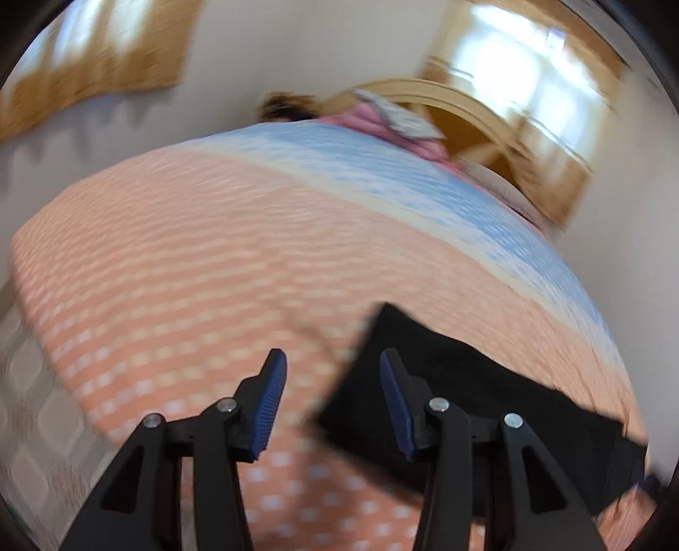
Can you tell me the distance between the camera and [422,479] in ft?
0.43

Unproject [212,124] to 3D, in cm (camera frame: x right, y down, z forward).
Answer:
(-77.7, -107.3, 131.4)

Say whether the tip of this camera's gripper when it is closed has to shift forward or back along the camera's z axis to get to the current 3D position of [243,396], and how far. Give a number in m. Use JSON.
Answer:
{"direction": "back", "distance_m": 0.053}

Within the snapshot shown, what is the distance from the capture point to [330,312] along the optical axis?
0.727 feet

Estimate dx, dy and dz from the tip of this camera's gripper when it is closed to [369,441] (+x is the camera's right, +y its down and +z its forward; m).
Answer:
(0.024, 0.062, 0.013)

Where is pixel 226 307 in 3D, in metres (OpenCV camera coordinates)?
(-0.084, 0.014, 0.196)

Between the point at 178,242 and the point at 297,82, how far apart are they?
1.99 metres

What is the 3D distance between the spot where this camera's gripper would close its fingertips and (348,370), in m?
0.06

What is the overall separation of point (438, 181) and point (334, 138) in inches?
16.49

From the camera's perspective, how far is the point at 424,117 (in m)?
1.41

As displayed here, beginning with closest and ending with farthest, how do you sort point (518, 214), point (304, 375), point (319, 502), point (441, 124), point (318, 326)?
point (319, 502) → point (304, 375) → point (318, 326) → point (518, 214) → point (441, 124)

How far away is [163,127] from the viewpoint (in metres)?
0.96

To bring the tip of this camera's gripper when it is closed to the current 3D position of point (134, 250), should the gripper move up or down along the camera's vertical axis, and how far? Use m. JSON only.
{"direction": "up", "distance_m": 0.072}

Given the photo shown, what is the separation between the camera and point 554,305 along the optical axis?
1.463 feet

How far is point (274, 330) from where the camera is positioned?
0.20 metres

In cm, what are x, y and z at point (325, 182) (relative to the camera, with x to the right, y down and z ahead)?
(-1.2, -20.2, 46.1)

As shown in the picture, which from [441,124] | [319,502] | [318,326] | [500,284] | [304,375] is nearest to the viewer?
[319,502]

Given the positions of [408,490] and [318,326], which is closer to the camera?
[408,490]

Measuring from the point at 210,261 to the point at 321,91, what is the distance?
1.92 metres

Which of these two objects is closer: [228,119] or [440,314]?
[440,314]

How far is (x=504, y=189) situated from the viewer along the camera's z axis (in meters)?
1.30

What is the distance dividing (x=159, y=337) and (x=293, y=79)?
2116mm

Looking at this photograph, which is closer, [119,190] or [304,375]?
[304,375]

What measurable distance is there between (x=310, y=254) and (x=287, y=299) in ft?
0.24

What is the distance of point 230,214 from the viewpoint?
280 millimetres

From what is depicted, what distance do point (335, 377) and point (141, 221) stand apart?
0.26 meters

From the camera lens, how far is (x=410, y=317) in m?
0.22
